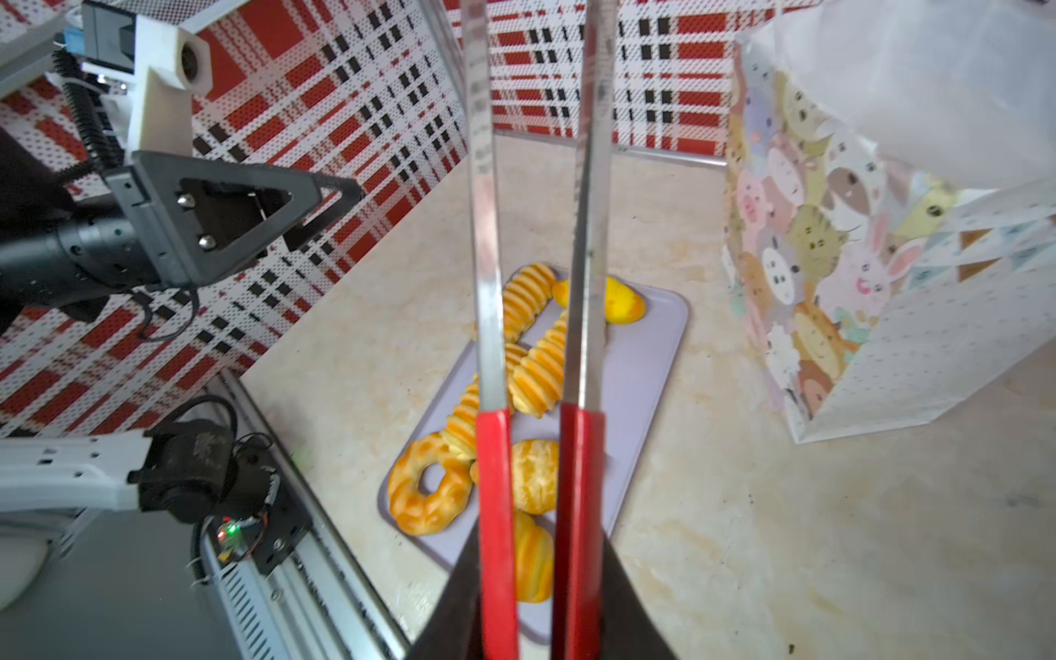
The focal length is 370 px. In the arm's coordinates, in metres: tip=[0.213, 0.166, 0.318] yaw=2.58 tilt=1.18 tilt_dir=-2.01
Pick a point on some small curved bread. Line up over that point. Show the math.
Small curved bread: at (423, 514)
Spot straight below the gripper: (630, 618)
Error right in the image ≈ -0.202 m
Error up in the image ≈ 0.087 m
Image right, in the arm's axes = (cos(yaw), sin(yaw)) = (cos(2.58), sin(2.58)) = (-0.846, 0.533)
Image up, in the arm's axes = (-sin(yaw), cos(yaw)) = (-0.533, -0.846)
Move = error right × image right + error up × image up = -0.202 × (-0.846, 0.533) + 0.087 × (-0.533, -0.846) = (0.125, -0.181) m
Goal = tip + move = (0.213, 0.166) + (0.125, -0.181) = (0.338, -0.015) m
Distance to move = √(0.125² + (-0.181)²) = 0.220 m
Lined up to begin with (within 0.02 m)? 0.220 ≥ 0.02, so no
